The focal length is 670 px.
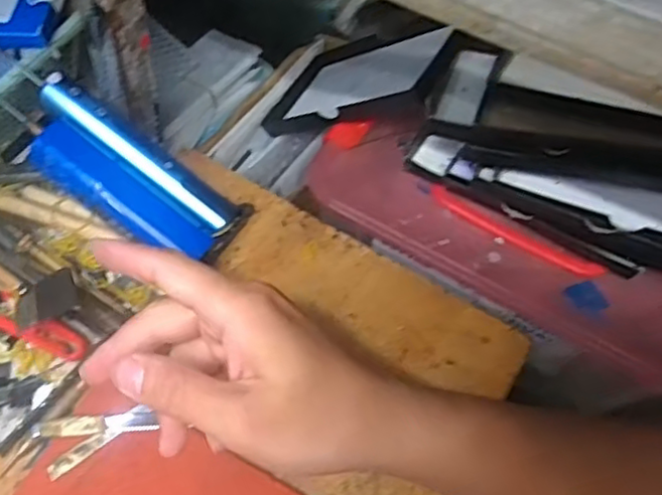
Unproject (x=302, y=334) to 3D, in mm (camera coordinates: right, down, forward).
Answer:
(-13, 37, 288)

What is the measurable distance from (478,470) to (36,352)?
0.27 meters

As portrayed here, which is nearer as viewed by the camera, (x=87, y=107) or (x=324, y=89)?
(x=87, y=107)

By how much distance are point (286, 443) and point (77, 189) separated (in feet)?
0.76

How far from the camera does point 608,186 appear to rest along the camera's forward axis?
1.637 feet

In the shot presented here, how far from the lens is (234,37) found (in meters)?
0.67

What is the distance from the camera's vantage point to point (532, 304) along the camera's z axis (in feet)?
1.66

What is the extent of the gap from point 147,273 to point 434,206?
295mm

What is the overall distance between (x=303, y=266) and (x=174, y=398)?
20.2cm

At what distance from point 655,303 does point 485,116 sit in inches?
6.83

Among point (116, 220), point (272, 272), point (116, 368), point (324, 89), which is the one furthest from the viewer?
point (324, 89)

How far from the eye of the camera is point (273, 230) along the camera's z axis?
475 millimetres

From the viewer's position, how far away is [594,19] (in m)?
0.28

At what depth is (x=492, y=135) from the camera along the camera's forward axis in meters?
0.49

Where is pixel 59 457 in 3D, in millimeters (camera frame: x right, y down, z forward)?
(-159, 124, 369)

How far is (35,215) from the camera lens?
432mm

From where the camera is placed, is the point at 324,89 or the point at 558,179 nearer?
the point at 558,179

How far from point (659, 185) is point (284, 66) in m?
0.34

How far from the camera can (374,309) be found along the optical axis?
45.7 cm

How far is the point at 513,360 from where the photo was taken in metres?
0.44

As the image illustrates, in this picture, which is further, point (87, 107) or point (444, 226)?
point (444, 226)

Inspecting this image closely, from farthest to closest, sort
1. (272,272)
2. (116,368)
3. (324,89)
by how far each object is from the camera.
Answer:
(324,89) > (272,272) > (116,368)

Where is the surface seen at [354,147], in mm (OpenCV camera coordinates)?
(15, -81, 562)
